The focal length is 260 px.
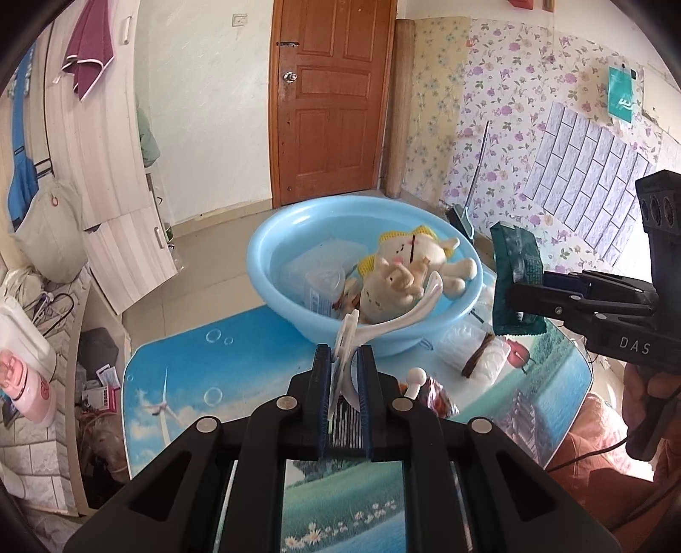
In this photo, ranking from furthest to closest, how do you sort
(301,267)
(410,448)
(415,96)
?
(415,96)
(301,267)
(410,448)

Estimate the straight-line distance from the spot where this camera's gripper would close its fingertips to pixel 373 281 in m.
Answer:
0.10

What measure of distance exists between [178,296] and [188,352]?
97.0 cm

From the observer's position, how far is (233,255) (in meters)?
1.28

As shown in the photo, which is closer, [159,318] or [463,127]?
[159,318]

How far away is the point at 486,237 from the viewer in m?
1.42

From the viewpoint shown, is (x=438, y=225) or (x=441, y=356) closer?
(x=441, y=356)

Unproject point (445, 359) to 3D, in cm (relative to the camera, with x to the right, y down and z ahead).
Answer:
(11.3, 8.1, 26.3)

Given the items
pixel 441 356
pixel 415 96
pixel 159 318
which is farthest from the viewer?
pixel 415 96

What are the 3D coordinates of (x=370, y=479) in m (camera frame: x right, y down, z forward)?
(0.024, 0.162, 0.174)

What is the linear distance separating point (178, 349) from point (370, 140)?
1.90m

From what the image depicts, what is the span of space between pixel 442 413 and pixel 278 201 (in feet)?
5.55

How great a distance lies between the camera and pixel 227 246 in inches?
52.41

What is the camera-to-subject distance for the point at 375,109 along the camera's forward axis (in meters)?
1.56

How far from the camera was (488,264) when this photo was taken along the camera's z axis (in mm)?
1347

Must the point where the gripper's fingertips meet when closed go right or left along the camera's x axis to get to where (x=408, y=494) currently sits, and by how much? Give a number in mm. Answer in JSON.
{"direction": "right", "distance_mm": 17}

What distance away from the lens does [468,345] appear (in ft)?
0.83

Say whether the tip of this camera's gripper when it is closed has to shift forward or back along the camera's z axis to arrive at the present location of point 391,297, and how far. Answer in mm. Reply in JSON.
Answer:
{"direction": "forward", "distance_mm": 82}

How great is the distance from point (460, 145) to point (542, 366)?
5.005 ft

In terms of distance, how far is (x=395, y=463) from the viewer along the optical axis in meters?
0.18

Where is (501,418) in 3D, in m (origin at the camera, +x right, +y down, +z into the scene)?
(0.167, 0.140, 0.211)

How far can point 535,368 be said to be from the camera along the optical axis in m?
0.26

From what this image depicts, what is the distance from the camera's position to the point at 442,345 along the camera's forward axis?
10.34 inches

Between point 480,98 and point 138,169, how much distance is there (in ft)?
5.44

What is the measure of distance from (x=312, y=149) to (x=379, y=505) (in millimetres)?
1762

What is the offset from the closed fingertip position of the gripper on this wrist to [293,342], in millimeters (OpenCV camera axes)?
(-53, 29, 152)

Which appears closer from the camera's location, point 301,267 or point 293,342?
point 293,342
